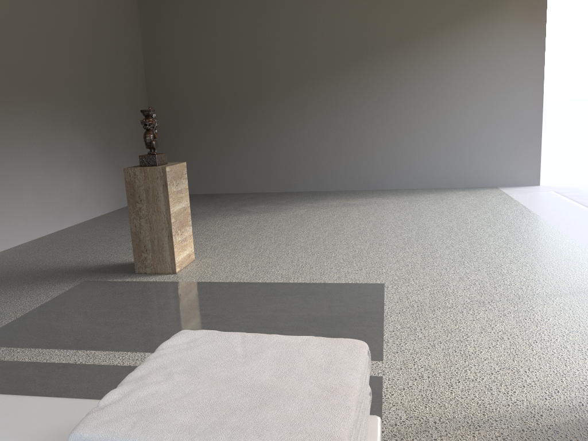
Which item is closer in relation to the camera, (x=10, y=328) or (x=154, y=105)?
(x=10, y=328)

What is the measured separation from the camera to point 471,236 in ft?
12.7

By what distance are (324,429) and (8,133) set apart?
4560 mm

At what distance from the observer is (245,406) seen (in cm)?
60

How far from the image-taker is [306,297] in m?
2.75

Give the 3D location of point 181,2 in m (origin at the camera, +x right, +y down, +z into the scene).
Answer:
(-1.43, -2.69, 6.44)

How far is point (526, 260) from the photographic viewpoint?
319cm

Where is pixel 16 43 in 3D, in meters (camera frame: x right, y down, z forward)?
(-2.40, -1.48, 4.40)

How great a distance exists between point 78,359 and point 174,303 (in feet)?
2.23

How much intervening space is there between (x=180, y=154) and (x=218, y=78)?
1133 millimetres

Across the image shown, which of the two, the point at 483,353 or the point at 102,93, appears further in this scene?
the point at 102,93

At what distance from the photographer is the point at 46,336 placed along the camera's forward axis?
95.3 inches

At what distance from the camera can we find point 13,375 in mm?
2049

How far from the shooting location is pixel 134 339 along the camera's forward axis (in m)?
2.33

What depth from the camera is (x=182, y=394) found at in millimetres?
635

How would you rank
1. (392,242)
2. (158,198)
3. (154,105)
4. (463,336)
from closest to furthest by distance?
1. (463,336)
2. (158,198)
3. (392,242)
4. (154,105)

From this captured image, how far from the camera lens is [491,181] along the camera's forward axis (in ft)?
20.3

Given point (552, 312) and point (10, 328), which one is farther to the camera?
point (10, 328)

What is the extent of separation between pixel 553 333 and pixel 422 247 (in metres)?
1.50

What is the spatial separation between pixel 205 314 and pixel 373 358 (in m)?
0.95

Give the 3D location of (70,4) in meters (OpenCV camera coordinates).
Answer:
(-2.26, -2.14, 5.16)

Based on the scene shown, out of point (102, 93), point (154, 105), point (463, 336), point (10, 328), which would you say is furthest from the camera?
point (154, 105)

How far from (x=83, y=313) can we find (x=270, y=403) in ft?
7.76
